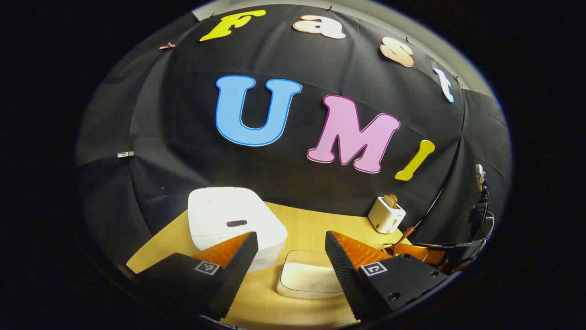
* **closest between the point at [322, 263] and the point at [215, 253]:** the point at [215, 253]
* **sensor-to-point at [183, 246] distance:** 314 mm
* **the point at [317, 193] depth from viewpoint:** 679 mm
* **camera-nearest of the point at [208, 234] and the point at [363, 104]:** the point at [208, 234]
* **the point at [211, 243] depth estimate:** 229 mm
